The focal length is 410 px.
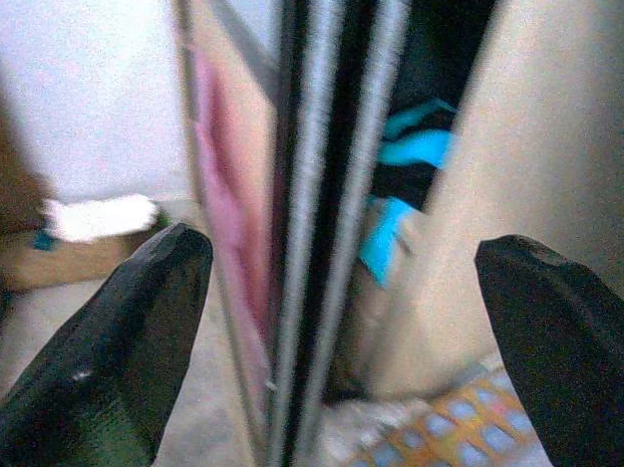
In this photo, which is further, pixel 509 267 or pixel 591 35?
pixel 591 35

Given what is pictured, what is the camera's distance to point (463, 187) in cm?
30.1

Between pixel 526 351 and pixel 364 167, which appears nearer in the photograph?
pixel 526 351

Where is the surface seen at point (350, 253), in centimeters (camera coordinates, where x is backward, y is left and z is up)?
(-29.2, -2.8, -1.5)

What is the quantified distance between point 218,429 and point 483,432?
582mm

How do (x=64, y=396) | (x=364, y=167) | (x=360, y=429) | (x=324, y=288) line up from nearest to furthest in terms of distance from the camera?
(x=64, y=396) → (x=364, y=167) → (x=324, y=288) → (x=360, y=429)

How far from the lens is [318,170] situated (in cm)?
23.5

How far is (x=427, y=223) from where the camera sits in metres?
0.338

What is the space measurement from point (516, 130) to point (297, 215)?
0.165m

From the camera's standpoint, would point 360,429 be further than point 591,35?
Yes

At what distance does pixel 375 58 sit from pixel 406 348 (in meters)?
0.327

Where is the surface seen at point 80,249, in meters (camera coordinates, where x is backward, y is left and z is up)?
(-1.007, 0.577, -0.040)

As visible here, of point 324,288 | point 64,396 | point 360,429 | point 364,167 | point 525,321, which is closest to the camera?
point 64,396

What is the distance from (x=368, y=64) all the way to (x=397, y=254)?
215 millimetres

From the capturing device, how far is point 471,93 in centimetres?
27.1

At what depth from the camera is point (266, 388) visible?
1.368ft

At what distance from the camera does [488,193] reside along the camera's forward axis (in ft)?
1.031

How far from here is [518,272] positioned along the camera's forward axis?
82mm

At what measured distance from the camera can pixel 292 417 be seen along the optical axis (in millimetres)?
445

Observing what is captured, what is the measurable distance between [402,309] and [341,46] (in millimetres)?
270

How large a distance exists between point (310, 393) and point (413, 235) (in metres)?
0.197

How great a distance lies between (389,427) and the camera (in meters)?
0.463

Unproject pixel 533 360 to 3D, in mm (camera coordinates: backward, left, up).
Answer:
(-78, -43, -25)
